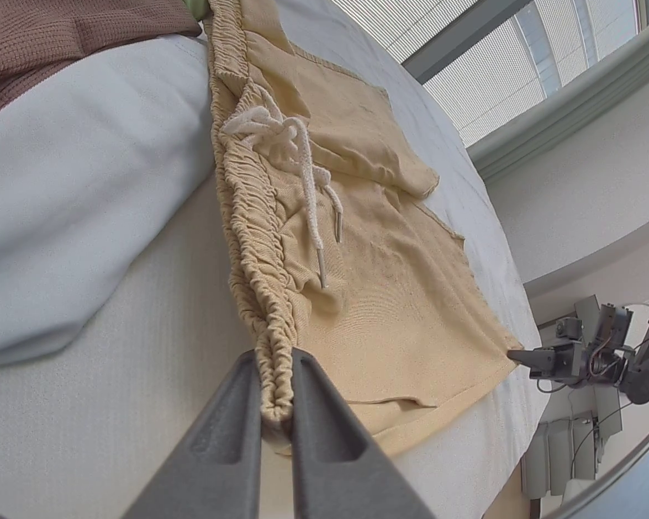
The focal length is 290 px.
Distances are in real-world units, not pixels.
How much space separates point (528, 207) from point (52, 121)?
2312mm

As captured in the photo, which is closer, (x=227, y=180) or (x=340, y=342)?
(x=227, y=180)

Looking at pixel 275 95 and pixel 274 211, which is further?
pixel 275 95

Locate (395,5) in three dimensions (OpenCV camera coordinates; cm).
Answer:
(37.9, -110.9, 97.9)

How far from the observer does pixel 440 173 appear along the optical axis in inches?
24.73

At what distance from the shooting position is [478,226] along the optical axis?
0.71 meters

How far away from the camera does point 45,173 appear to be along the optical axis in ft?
0.24

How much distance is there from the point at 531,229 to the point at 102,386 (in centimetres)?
225.0

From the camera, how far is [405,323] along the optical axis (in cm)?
26.4

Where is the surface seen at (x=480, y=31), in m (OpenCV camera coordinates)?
(0.801, -1.016, 1.029)

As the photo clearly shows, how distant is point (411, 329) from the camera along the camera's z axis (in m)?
0.27

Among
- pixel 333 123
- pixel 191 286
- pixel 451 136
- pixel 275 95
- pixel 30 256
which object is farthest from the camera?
pixel 451 136

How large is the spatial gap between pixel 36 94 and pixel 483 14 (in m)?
1.67

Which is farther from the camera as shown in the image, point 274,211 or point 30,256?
point 274,211

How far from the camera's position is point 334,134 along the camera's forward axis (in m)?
0.24

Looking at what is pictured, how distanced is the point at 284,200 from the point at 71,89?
11.6cm

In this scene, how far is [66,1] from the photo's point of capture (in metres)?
0.07

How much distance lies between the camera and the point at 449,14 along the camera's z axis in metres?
1.04

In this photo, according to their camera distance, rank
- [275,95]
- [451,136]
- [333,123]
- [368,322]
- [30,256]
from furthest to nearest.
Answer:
[451,136] → [333,123] → [368,322] → [275,95] → [30,256]

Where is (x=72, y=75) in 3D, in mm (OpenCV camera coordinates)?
(-108, -77, 76)

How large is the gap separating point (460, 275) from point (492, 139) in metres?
1.65

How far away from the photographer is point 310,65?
1.105ft
